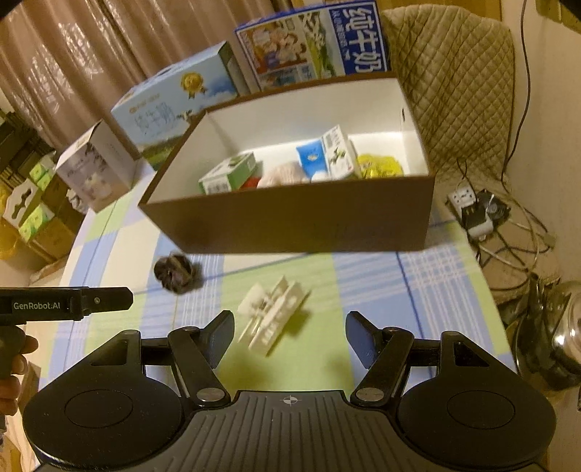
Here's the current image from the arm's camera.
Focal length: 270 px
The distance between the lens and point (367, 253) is 0.303 m.
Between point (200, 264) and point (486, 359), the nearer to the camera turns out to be point (486, 359).
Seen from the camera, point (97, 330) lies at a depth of 0.366 m.
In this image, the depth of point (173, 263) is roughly 0.329 m.
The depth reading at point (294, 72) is 0.463 m.
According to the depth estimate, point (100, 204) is 0.565 m from the camera.
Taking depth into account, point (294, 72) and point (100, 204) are 0.556 m apart.
